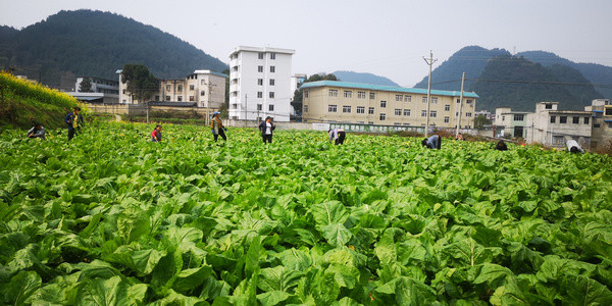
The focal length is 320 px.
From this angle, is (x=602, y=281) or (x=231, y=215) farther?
(x=231, y=215)

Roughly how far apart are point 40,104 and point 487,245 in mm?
25202

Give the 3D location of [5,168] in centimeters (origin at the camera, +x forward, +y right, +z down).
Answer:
(452, -422, 22)

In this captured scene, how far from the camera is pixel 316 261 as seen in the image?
1.92 meters

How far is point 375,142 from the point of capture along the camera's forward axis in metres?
20.6

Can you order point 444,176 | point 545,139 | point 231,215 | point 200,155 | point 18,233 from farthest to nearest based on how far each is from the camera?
point 545,139 > point 200,155 > point 444,176 > point 231,215 > point 18,233

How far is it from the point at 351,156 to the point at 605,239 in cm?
637

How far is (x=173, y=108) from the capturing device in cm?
6900

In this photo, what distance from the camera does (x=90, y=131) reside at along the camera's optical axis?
12.2 m

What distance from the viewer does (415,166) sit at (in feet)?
18.1

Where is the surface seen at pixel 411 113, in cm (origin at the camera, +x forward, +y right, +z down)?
(6556, 2153, -801)

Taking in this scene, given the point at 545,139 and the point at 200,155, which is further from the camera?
the point at 545,139

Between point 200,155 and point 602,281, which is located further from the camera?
point 200,155

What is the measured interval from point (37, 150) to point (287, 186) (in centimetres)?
607

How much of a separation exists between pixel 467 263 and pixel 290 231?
3.99 feet

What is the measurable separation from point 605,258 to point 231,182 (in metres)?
3.90

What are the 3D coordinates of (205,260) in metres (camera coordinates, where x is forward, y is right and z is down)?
(1.84, -0.58, 0.62)

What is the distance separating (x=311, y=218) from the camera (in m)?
2.62

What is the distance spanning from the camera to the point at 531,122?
188 feet

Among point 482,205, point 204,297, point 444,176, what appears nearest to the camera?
point 204,297

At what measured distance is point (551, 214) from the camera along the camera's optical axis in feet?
10.7

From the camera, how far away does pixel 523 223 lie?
2438mm

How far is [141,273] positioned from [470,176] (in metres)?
4.03
